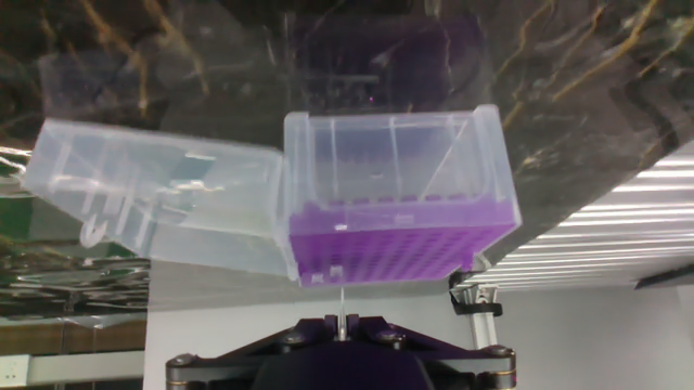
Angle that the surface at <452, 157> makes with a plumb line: 9°
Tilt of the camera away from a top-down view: 71°
